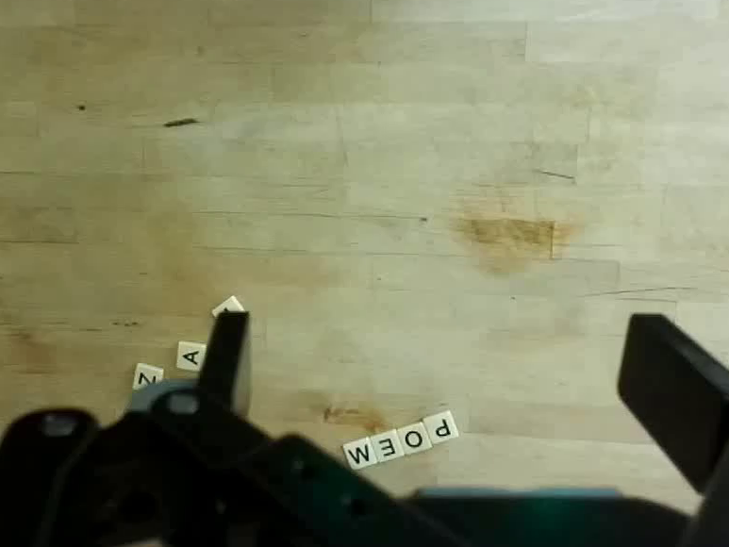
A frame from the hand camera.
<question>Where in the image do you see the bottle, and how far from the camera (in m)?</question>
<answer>Can't see any bottle</answer>
<question>What's the distance from my viewpoint to point (x=602, y=543), in m?</question>
<answer>0.090</answer>
<question>How far into the scene is point (x=699, y=339), counting from the camera, in m?</question>
<answer>0.439</answer>
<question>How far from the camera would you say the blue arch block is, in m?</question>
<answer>Blue arch block not found</answer>
<question>Depth to the aligned word, please. (in m)</question>
<answer>0.460</answer>
